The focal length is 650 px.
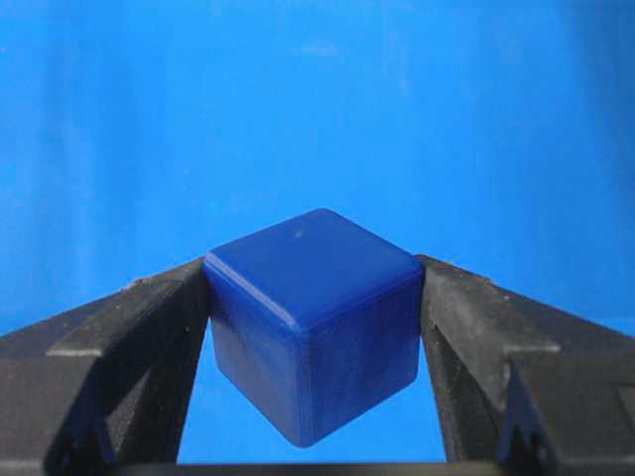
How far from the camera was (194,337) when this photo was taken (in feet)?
0.46

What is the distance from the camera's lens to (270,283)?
0.445ft

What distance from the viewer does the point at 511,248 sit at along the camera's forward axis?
459 mm

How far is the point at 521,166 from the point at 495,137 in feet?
0.10

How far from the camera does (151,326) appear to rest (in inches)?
4.41

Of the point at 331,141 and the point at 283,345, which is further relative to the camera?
the point at 331,141

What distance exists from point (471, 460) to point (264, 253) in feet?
0.21

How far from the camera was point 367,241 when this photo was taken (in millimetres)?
152

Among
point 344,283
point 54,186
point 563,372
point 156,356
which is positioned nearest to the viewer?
point 563,372

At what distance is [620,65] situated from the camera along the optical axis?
0.52 m

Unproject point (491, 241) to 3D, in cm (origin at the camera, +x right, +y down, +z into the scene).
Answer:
(12.7, -0.3, 45.9)

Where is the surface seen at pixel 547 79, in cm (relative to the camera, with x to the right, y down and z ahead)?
(18.6, -13.2, 51.2)

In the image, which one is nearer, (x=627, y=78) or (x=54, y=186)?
(x=54, y=186)

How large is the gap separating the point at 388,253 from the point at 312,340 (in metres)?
0.03

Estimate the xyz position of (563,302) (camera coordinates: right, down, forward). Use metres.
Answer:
(0.174, 0.040, 0.450)

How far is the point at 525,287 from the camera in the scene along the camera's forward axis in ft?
1.48

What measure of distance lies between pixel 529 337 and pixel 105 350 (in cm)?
6.1

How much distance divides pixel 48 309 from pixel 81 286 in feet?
0.08

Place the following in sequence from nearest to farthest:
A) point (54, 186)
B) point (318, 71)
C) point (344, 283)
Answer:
point (344, 283) → point (54, 186) → point (318, 71)

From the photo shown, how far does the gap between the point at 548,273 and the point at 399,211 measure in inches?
4.49

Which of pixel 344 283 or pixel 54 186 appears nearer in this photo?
pixel 344 283

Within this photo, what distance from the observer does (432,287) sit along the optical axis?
0.13 metres

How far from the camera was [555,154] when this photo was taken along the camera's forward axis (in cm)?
49.1
